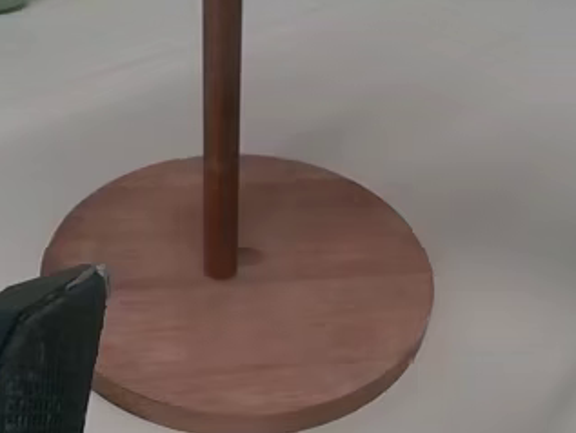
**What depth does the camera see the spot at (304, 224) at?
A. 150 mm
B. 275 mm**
B.

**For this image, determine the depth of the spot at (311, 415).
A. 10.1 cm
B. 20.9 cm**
B.

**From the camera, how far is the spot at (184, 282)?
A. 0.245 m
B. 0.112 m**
A.

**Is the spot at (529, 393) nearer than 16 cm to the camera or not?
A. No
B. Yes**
A.

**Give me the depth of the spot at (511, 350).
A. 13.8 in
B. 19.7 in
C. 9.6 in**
C.

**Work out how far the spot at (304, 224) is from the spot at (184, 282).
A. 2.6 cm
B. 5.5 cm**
B.

